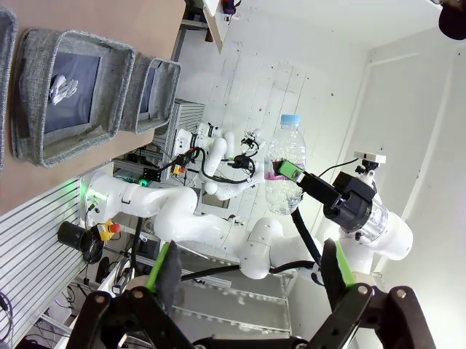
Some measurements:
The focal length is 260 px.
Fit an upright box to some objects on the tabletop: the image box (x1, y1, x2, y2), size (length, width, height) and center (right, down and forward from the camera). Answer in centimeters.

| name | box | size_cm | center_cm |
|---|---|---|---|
| gray fabric basket | [12, 29, 135, 167] | [28.9, 22.1, 8.4] | [-29.6, -15.9, 42.6] |

